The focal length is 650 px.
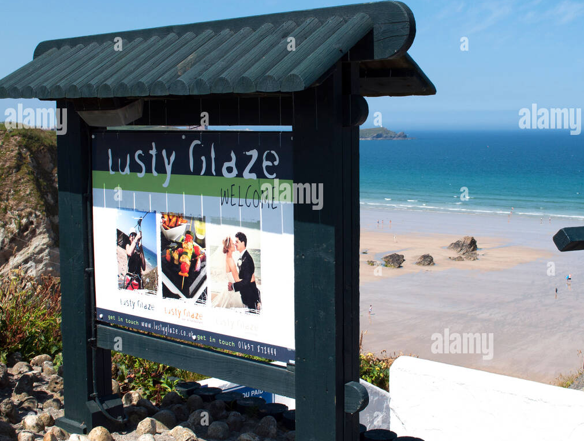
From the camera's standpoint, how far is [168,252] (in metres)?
4.57

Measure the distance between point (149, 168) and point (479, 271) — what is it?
21401mm

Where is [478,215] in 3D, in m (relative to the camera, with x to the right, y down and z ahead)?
(12.45, -0.35, 43.72)

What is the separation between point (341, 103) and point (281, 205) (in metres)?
0.70

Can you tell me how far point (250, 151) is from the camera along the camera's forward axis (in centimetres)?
403

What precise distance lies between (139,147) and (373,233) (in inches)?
1232

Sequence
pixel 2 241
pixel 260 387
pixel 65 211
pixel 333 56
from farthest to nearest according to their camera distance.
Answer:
pixel 2 241 > pixel 65 211 > pixel 260 387 > pixel 333 56

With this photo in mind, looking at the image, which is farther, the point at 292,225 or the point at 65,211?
the point at 65,211

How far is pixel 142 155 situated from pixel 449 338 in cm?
1263

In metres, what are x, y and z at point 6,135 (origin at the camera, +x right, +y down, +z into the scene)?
(-6.73, -2.01, 15.38)

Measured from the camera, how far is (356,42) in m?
3.58

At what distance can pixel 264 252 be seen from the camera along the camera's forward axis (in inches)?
159

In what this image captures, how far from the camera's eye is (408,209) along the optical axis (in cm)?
4891

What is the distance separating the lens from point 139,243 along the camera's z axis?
187 inches

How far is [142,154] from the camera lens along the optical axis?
467cm

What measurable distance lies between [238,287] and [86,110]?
1839 mm

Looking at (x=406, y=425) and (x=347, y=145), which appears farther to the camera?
(x=406, y=425)

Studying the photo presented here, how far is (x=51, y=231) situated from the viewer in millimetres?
14242

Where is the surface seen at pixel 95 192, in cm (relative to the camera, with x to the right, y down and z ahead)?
(-150, -21, 500)

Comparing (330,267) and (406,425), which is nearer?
(330,267)

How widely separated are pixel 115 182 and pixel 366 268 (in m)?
20.6

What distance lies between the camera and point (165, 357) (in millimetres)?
4604

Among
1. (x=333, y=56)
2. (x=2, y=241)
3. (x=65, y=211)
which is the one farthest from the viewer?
(x=2, y=241)
